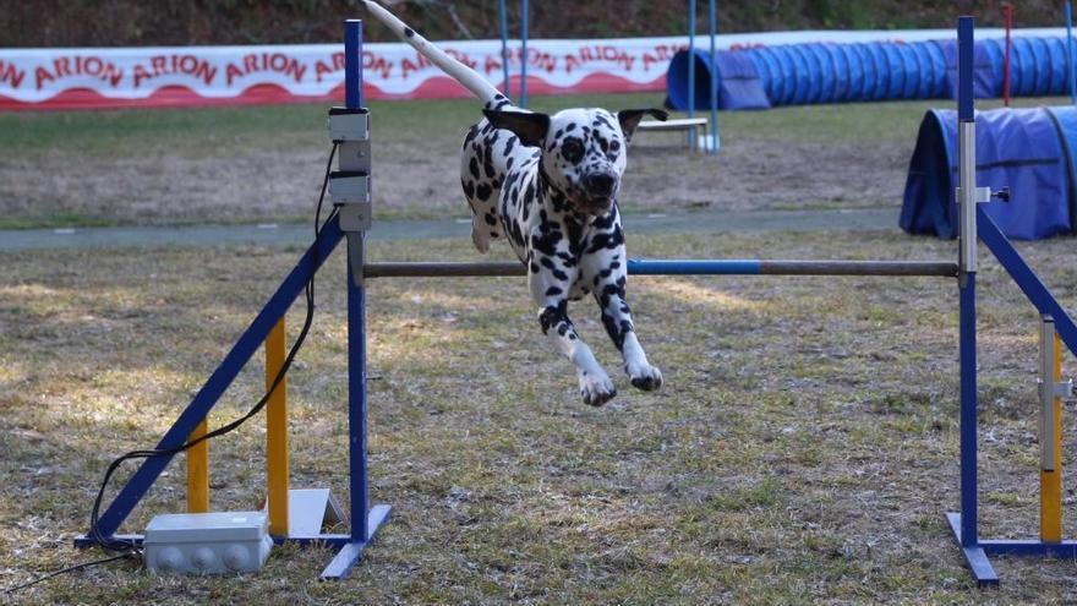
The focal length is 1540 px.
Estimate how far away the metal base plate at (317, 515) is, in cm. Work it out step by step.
Opposite edges: (289, 513), (344, 513)
Real span ~ 18.7 cm
Span in the image = 344 - 289 = 55 px
Distance = focal length * real span / span in the image = 1540 * 18.7 / 55 = 523.6 cm
